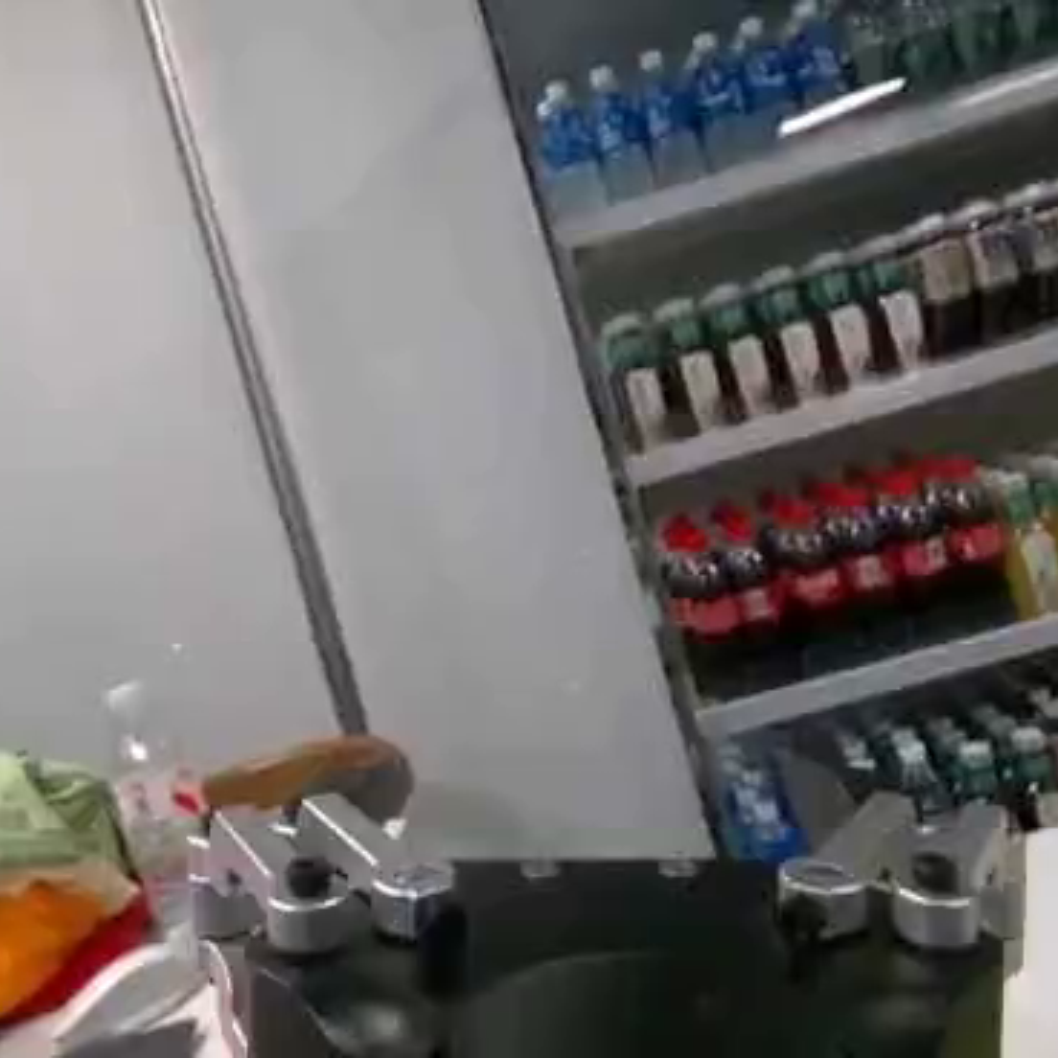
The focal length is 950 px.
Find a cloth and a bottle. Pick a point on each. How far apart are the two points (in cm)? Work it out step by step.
Cloth: at (10, 941), depth ≈ 75.5 cm
Bottle: at (579, 196), depth ≈ 134.5 cm
Gap in the image plane ≈ 94.3 cm
Depth gap = 134.5 - 75.5 = 59.0 cm
Distance = √(gap in the image plane² + depth gap²) = √(94.3² + 59.0²) = 111.2 cm
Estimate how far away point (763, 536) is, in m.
1.329
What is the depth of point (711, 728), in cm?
133.1
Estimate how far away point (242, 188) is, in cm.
189.4
